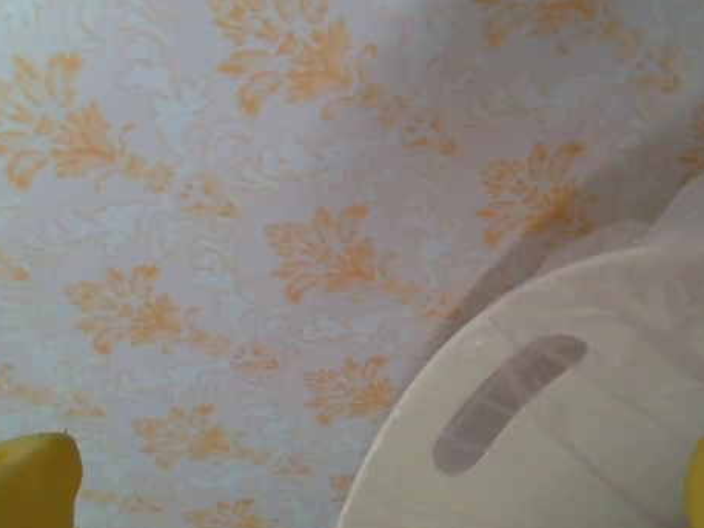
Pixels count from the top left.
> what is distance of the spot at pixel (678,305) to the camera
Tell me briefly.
From the lens, the spot at pixel (678,305) is about 200 mm away.
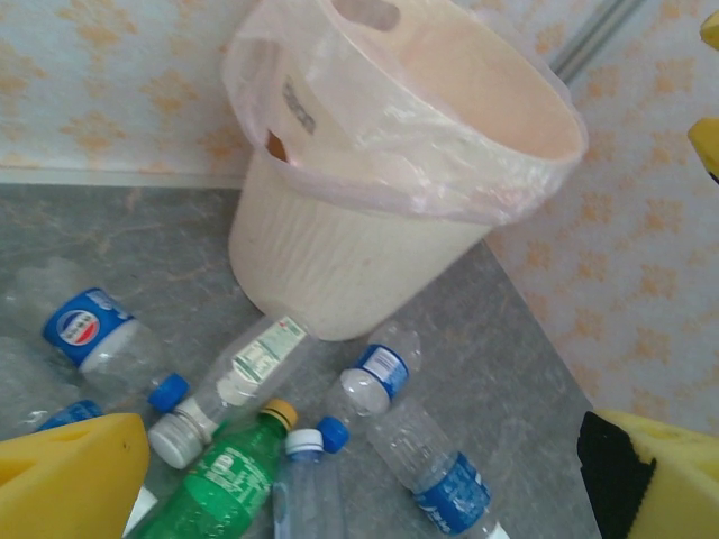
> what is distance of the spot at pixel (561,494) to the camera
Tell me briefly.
From the lens, the spot at pixel (561,494) is about 526 mm away.
